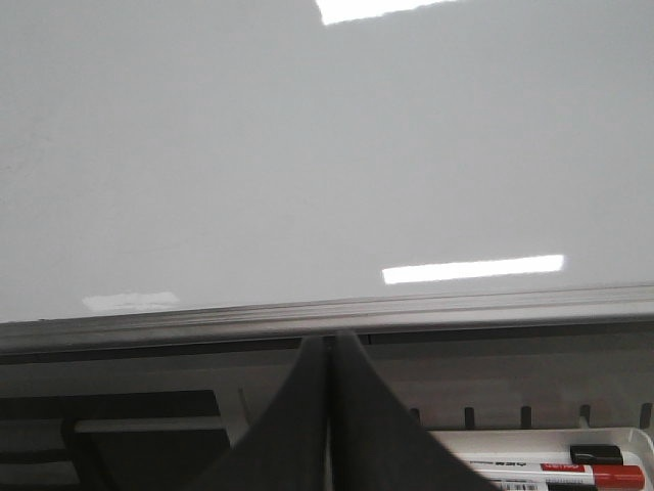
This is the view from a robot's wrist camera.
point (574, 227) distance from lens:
28.8 centimeters.
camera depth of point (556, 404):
36.2 centimeters.
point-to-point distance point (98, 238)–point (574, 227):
30.6 centimeters.
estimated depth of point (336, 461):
9.2 centimeters.
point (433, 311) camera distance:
29.7 centimeters.
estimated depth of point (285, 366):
34.1 centimeters.
